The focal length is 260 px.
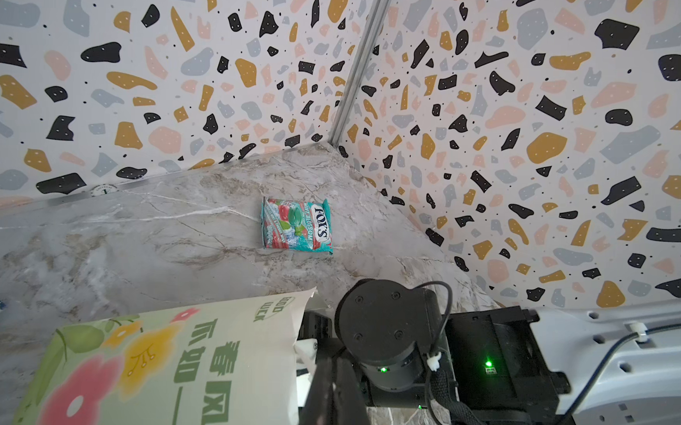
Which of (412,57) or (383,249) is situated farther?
(412,57)

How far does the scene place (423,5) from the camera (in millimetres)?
639

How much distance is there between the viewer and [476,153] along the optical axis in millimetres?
652

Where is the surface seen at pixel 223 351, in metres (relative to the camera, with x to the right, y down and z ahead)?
(-0.075, 0.084, 0.162)

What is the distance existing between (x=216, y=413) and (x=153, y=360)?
0.066 m

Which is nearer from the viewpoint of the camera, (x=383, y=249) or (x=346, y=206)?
(x=383, y=249)

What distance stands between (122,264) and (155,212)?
109mm

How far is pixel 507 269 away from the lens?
67.6cm

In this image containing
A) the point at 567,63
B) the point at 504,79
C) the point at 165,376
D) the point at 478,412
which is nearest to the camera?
the point at 165,376

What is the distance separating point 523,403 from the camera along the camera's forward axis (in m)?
0.173

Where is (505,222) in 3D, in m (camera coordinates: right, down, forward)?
(0.408, 0.026, 0.649)

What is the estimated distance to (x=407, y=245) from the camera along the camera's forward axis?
2.166ft

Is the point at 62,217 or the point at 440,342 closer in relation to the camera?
the point at 440,342

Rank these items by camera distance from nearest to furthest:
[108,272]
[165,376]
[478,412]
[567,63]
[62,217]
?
1. [165,376]
2. [478,412]
3. [108,272]
4. [62,217]
5. [567,63]

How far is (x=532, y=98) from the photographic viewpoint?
56.1 centimetres

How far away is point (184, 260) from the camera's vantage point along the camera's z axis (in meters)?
0.434

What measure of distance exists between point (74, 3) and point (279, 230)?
38.8 cm

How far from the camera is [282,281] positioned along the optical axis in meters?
0.473

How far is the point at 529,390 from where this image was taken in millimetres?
176

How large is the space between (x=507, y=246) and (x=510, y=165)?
191 millimetres

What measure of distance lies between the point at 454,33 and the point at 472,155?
0.258 meters

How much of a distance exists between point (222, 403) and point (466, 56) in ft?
2.388

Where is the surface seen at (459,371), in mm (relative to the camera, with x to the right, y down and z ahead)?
(97, 122, 207)
